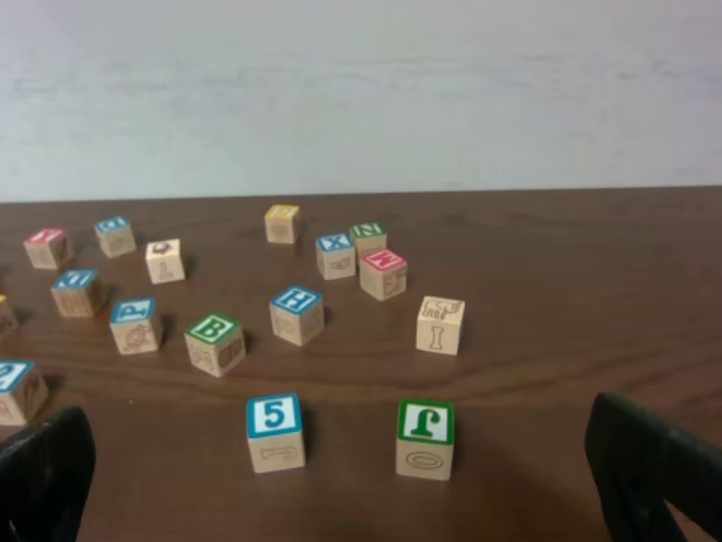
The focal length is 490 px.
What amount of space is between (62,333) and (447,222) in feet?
1.28

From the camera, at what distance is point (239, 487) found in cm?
27.0

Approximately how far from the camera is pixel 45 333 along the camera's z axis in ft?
1.27

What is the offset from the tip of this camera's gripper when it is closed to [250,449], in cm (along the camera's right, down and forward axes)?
(-5.5, 6.4, 17.1)

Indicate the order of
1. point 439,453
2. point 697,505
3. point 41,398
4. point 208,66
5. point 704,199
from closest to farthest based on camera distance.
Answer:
point 697,505 → point 439,453 → point 41,398 → point 208,66 → point 704,199

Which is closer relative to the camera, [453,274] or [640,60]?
[453,274]

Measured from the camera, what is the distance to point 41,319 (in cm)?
40.3

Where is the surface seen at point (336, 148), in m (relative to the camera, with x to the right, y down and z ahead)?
(-0.031, -0.150, 0.594)

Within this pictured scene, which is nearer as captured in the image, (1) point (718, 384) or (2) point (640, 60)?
(1) point (718, 384)

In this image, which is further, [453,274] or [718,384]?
[453,274]

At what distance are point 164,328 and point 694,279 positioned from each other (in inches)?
17.90

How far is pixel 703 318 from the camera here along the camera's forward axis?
0.40 m

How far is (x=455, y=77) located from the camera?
0.56 metres

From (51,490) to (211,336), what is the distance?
266 mm

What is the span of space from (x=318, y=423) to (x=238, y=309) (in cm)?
14.4

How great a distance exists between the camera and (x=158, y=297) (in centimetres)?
42.9

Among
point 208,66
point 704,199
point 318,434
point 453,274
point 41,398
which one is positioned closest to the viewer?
point 318,434

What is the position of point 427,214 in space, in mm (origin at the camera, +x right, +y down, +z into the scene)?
(75, -64, 562)

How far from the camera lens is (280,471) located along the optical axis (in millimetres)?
278

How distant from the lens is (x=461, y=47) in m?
0.54

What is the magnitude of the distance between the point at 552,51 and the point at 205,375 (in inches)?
19.36

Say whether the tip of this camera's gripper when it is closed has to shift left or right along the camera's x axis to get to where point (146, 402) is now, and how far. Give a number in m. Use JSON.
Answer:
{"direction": "left", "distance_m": 0.139}

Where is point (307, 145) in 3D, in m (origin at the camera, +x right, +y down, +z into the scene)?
(-0.066, -0.153, 0.591)

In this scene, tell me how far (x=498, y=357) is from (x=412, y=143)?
32.1 cm

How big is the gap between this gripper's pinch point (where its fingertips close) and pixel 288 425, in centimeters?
18.4

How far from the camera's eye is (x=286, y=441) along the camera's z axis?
267 mm

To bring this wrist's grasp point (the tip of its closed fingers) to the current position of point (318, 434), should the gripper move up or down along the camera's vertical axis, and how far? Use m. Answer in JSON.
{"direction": "down", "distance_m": 0.066}
